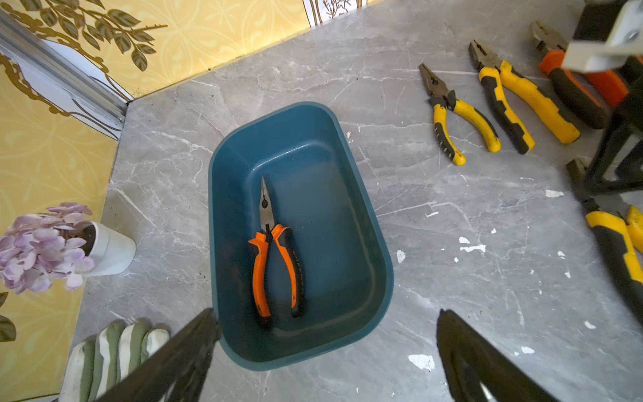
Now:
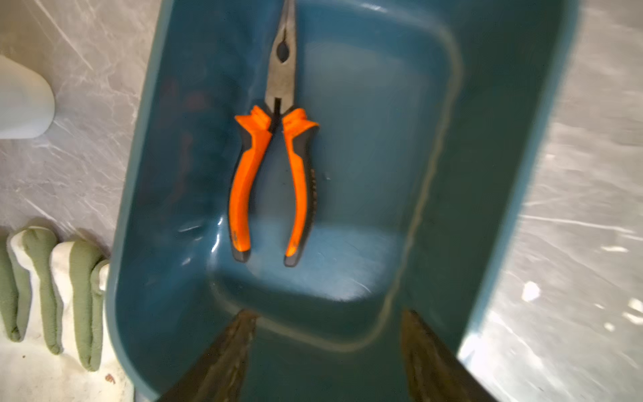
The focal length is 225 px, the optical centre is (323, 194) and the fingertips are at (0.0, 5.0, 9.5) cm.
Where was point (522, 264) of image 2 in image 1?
[389, 241]
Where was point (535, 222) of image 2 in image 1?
[385, 216]
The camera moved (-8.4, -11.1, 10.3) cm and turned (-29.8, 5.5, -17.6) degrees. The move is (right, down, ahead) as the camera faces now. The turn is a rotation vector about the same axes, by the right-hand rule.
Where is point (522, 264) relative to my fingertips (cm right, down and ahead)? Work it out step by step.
Match in image 1: (389, 241)
Lens distortion: small
Without the rotation = (389, 241) rotated by (29.8, -5.5, 17.6) degrees = (368, 138)
Disparity in x = 368 − 522 = -154 px
Pixels from centre = 368 − 323 = 45 px
Depth = (focal length × move right − pixels from centre × move ahead) / disparity = (225 × (-8.4) − 45 × 10.3) / (-154) = (-1890 − 463.5) / (-154) = -2353.5 / (-154) = 15.3 cm
Right of the camera ≈ 13.6 cm
Down from the camera ≈ 4.5 cm
From the fingertips = (right, down, depth) − fingertips = (13.6, 4.5, 15.3) − (0.0, 5.0, 9.5) = (13.6, -0.5, 5.8) cm
Is that point where the fingertips would close? no
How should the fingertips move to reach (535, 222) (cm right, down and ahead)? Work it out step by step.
Match in image 1: (385, 216)
Lens distortion: small
Without the rotation = (385, 216) rotated by (29.8, -5.5, 17.6) degrees = (374, 112)
Disparity in x = 374 − 535 = -161 px
Pixels from centre = 374 − 323 = 51 px
Depth = (focal length × move right − pixels from centre × move ahead) / disparity = (225 × (-8.4) − 51 × 10.3) / (-161) = (-1890 − 525.3) / (-161) = -2415.3 / (-161) = 15.0 cm
Right of the camera = (x − centre x) × depth / focal length = (535 − 323) × 15.0 / 225 = 14.1 cm
Down from the camera = (y − centre y) × depth / focal length = (222 − 194) × 15.0 / 225 = 1.9 cm
From the fingertips = (right, down, depth) − fingertips = (14.1, 1.9, 15.0) − (0.0, 5.0, 9.5) = (14.1, -3.1, 5.5) cm
Is that point where the fingertips would close? no
